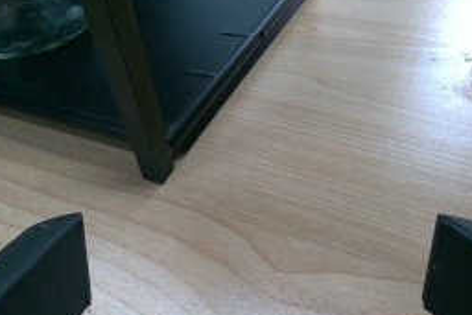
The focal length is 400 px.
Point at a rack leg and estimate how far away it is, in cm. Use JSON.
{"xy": [131, 91], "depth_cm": 13.1}
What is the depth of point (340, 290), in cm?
12.9
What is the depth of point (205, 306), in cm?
12.9
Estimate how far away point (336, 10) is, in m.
0.246
